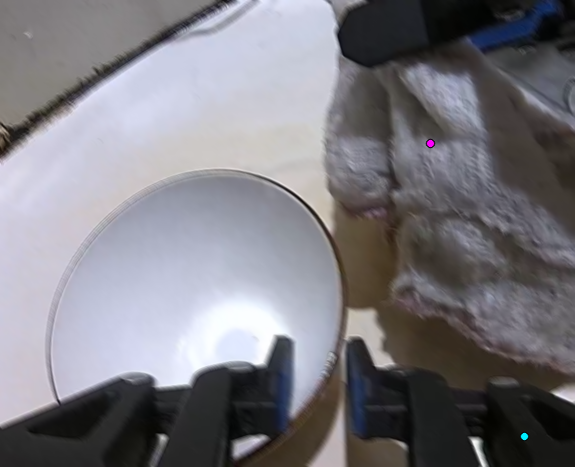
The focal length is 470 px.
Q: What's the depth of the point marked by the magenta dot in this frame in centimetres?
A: 12.6
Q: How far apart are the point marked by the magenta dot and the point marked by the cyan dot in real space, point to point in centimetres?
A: 8.3
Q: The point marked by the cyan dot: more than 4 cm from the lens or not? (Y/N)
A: Y
